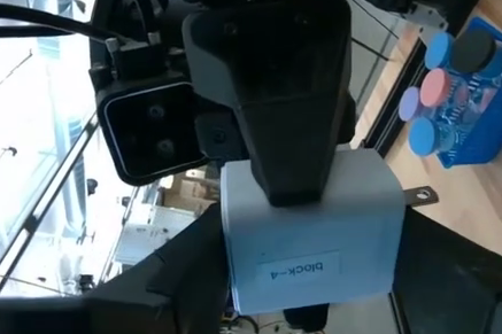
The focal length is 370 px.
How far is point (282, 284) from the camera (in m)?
0.09
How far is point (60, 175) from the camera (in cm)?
320.4
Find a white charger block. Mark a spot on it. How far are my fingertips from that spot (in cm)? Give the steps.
Where the fingertips would meet: pixel (312, 218), depth ≈ 11.0 cm
White charger block: pixel (311, 253), depth ≈ 8.6 cm
Forward = object depth - fingertip depth = 8.6 - 11.0 = -2.4 cm
Right of the fingertips ≈ -0.2 cm
Down from the fingertips ≈ 0.4 cm
Distance = sqrt(forward^2 + right^2 + down^2) = sqrt((-2.4)^2 + (-0.2)^2 + 0.4^2) = 2.4 cm
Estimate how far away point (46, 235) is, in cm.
398.2
